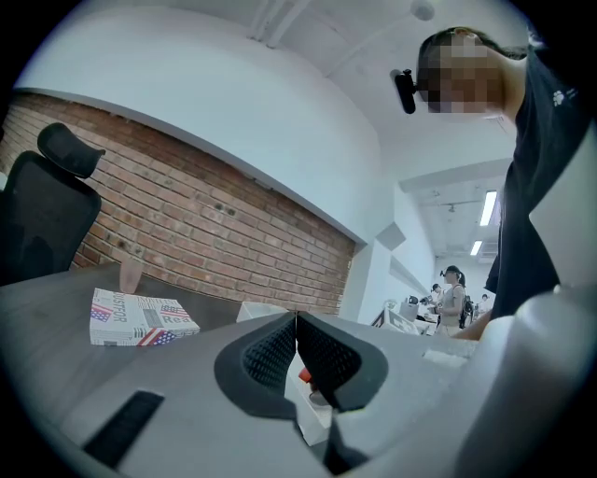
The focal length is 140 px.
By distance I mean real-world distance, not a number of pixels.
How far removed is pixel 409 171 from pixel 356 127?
2.469ft

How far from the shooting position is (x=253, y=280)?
0.764 m

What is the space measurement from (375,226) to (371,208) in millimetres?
201

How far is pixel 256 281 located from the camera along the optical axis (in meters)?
0.775

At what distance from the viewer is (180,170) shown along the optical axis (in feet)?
1.825

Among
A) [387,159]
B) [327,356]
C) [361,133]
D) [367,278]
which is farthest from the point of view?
[387,159]

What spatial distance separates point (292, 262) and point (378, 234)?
0.808 metres

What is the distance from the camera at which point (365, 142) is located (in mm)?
1333

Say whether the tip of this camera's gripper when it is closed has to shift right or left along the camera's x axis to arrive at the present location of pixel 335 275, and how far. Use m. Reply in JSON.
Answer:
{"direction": "right", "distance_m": 0.301}

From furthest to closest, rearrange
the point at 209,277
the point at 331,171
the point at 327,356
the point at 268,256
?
the point at 331,171, the point at 268,256, the point at 209,277, the point at 327,356

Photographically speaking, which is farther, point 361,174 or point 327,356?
point 361,174

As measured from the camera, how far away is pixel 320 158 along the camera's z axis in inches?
35.76

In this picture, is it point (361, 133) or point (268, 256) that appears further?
point (361, 133)

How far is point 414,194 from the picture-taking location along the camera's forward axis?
90.94 inches

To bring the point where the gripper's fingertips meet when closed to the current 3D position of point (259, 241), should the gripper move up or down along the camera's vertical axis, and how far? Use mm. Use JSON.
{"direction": "up", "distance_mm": 43}

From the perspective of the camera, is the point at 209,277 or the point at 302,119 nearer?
the point at 209,277

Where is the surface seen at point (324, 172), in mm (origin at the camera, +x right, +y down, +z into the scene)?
(179, -470, 921)

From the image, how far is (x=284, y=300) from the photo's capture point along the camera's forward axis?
2.858 ft

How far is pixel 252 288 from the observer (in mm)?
757

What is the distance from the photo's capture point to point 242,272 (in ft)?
2.407

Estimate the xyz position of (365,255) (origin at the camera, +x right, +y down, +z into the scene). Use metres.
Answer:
(0.597, 0.142, 1.190)

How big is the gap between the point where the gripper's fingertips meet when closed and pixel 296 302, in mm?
893

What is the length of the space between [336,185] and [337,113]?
858mm

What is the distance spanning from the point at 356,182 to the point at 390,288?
165.6 centimetres

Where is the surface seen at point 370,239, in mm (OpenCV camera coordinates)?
(651, -1, 1189)

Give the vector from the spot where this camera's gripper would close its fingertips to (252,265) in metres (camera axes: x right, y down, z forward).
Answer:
(-0.268, 0.094, 0.656)

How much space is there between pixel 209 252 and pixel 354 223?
1.030 meters
